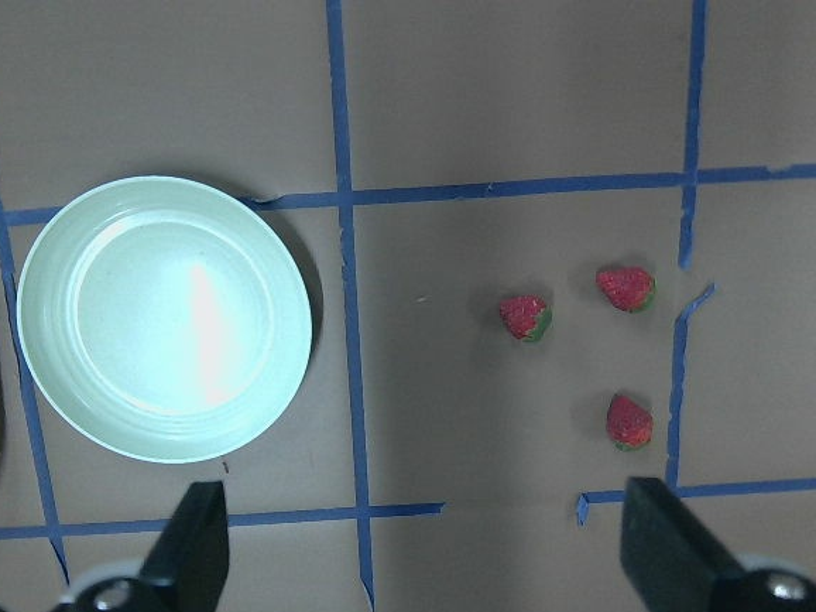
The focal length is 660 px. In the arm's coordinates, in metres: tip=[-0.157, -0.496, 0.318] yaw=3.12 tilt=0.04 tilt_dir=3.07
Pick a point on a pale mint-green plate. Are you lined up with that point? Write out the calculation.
Pale mint-green plate: at (164, 318)
Going straight down, the gripper lands at: (384, 299)
Error right in the picture ≈ -0.155 m
Error up in the picture ≈ -0.010 m
Picture right, in the arm's axes = (cos(yaw), sin(yaw)) = (cos(3.12), sin(3.12)) = (-1.000, 0.022)
Picture up, in the arm's axes = (-sin(yaw), cos(yaw)) = (-0.022, -1.000)
Move = error right × picture right + error up × picture up = -0.155 × (-1.000, 0.022) + (-0.010) × (-0.022, -1.000) = (0.155, 0.007) m
Target = tip + move = (-0.157, -0.496) + (0.155, 0.007) = (-0.002, -0.489) m
Length of the move = √(0.155² + 0.007²) = 0.155 m
Lined up (within 0.02 m)? 0.155 ≥ 0.02, so no
